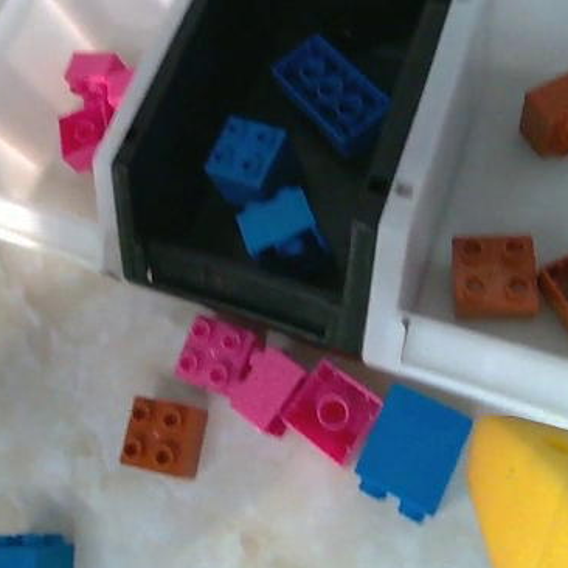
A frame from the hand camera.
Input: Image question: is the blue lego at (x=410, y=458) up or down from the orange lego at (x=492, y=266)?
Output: down
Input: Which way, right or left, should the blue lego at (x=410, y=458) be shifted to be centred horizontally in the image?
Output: left
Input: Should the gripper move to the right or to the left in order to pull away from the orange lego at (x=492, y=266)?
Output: left
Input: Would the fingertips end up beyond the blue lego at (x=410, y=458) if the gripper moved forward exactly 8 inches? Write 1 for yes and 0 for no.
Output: 1
